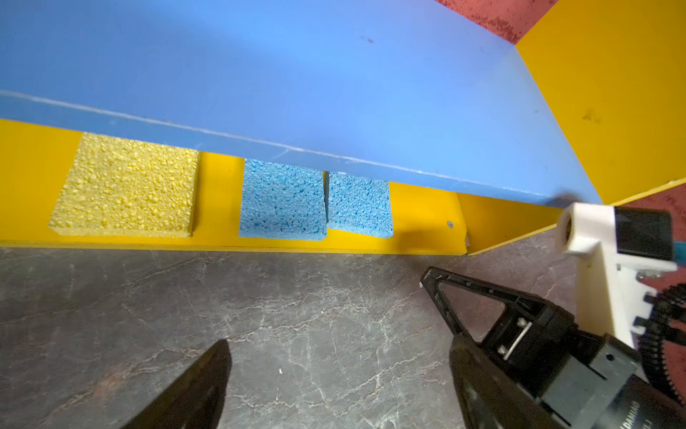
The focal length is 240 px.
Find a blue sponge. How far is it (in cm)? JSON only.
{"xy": [282, 203], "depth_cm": 21.9}
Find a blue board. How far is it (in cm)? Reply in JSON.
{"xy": [379, 90], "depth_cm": 14.6}
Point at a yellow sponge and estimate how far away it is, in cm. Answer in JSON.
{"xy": [127, 192], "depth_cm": 17.4}
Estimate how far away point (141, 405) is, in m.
0.156
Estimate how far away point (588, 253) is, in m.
0.158
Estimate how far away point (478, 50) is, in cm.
23.2
